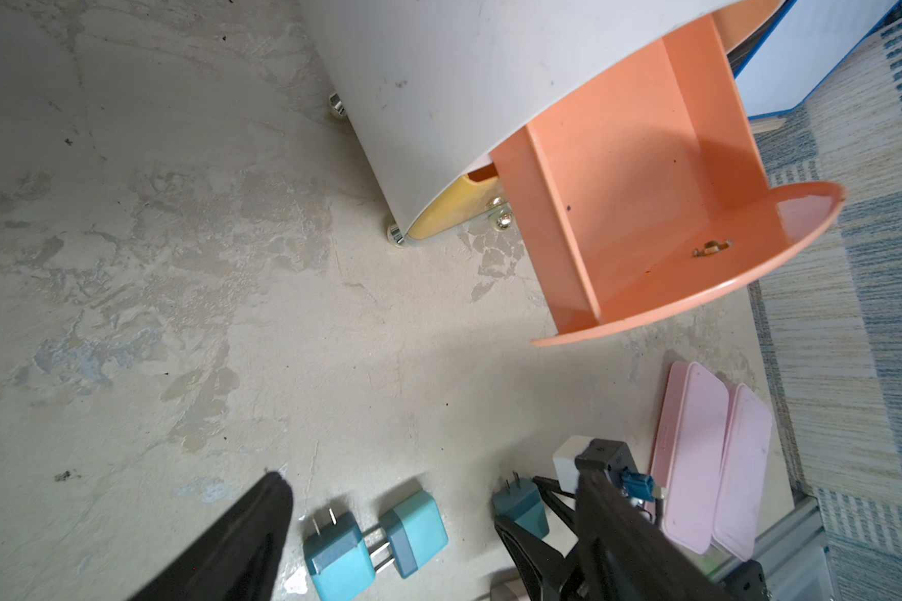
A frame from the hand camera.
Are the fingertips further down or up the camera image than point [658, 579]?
up

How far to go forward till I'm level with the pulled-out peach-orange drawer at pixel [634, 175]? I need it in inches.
6.2 in

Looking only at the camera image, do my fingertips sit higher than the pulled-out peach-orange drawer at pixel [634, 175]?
no

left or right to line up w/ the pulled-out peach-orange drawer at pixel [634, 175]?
right

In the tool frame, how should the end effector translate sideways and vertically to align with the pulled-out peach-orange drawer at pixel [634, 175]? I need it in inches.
4.8 in to the right, 2.2 in up

